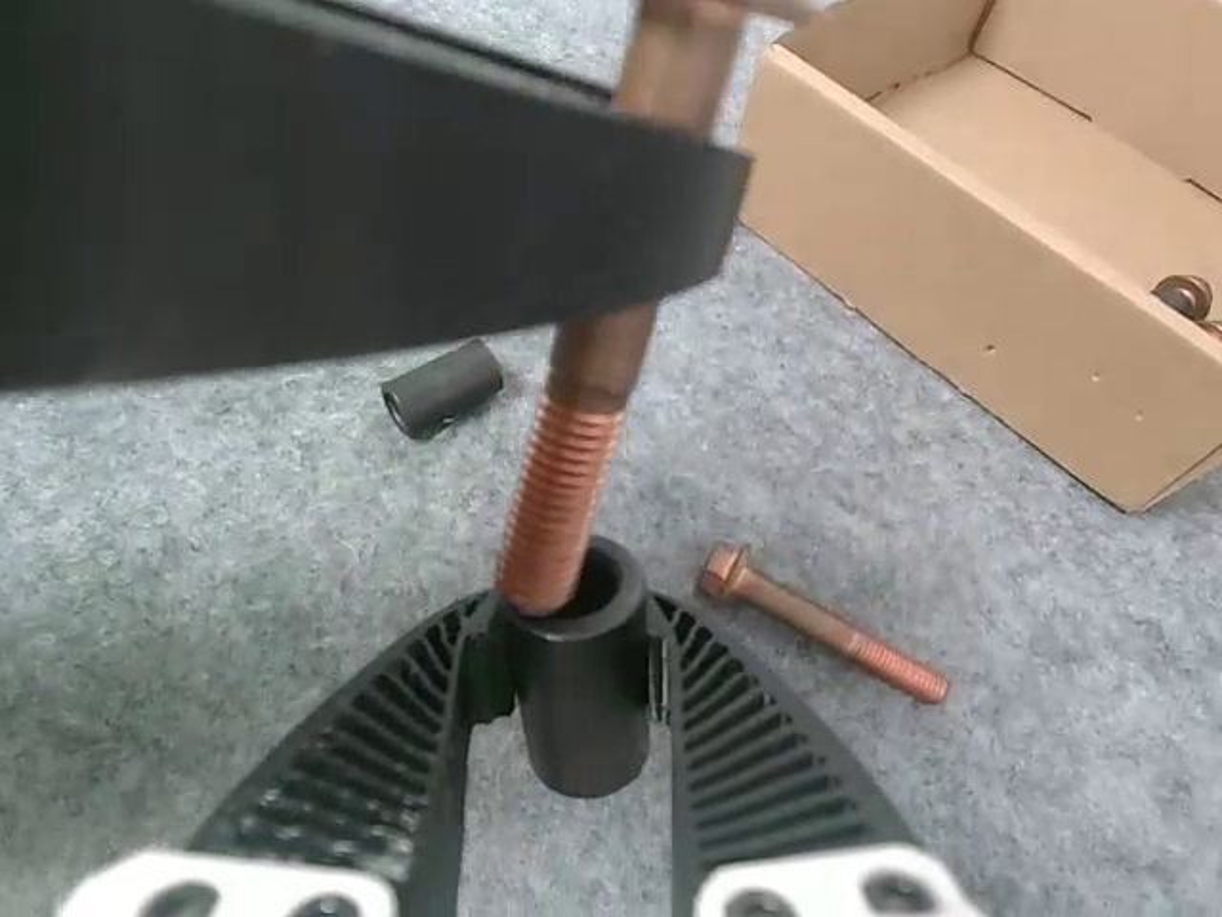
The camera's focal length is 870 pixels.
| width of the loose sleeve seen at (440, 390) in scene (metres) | 0.020 |
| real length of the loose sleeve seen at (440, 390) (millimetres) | 38 |
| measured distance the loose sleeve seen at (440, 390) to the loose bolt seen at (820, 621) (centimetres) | 13.0 |
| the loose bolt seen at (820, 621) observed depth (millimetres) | 243 |
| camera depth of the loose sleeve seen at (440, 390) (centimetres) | 26.5 |
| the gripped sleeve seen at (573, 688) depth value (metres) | 0.119 |
